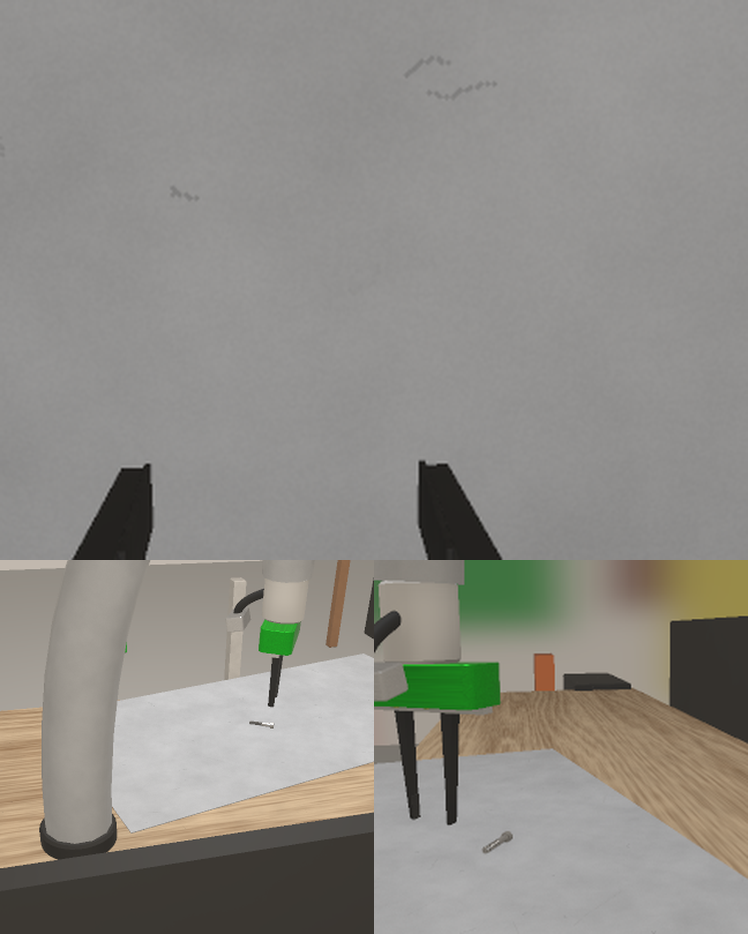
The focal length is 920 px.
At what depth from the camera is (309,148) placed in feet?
0.446

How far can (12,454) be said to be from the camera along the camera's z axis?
0.144 m

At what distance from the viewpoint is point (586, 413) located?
15.2cm

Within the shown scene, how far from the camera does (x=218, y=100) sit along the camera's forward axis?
133 mm

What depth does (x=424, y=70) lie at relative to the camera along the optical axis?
0.135 meters

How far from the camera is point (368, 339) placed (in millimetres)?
145

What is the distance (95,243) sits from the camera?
136 mm

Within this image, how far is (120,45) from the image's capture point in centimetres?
12.9
